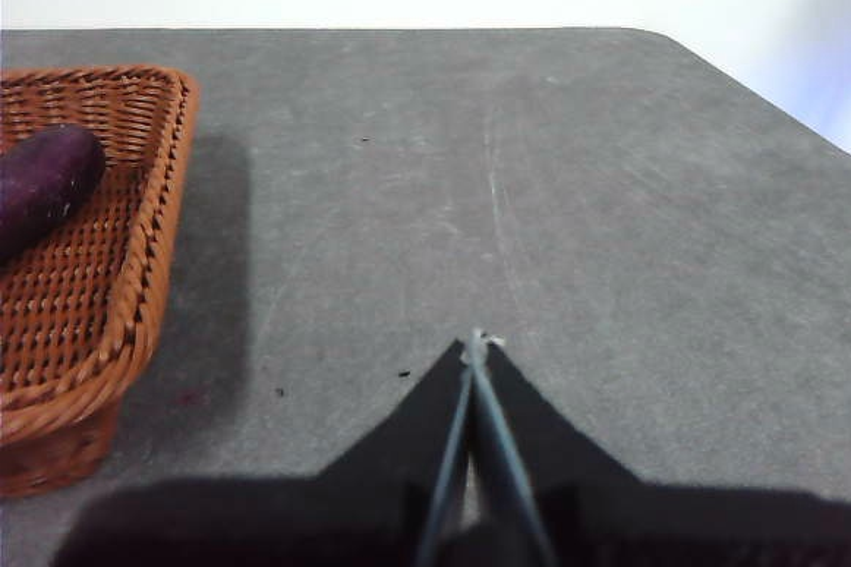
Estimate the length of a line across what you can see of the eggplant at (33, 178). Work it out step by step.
Physical size: about 4.6 cm
Edge pixels: (11, 147), (64, 221)
Size in the image = sqrt((64 - 11)^2 + (221 - 147)^2) = 91 px
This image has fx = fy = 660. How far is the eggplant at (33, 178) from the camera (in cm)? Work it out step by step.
Distance from the camera = focal length * physical size / size in the image = 660 * 4.6 / 91 = 33.4 cm
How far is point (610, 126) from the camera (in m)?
0.554
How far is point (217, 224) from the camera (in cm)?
39.0
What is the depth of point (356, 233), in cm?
39.4
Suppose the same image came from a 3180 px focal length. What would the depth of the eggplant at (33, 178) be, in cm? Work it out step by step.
Distance from the camera = focal length * physical size / size in the image = 3180 * 4.6 / 91 = 160.7 cm
